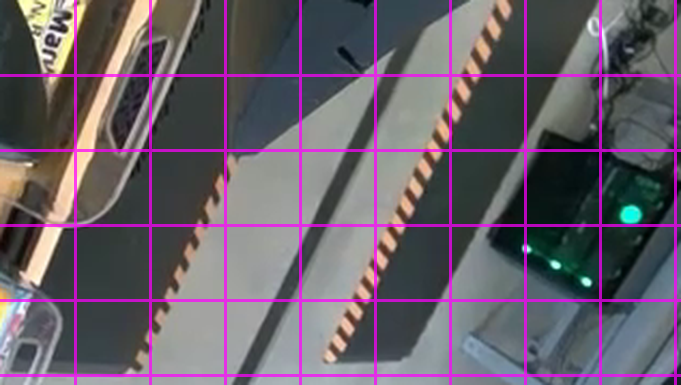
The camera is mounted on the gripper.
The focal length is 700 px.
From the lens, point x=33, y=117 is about 0.1 meters away.
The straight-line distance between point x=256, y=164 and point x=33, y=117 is 1.8 meters.
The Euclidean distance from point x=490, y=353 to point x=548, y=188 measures 0.8 meters.
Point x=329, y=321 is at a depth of 2.4 meters.
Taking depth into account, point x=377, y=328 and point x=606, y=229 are 0.9 meters apart.
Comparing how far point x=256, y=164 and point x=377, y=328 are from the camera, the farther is point x=377, y=328.
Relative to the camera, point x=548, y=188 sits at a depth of 2.7 meters.
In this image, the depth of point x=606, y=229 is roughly 2.6 meters.
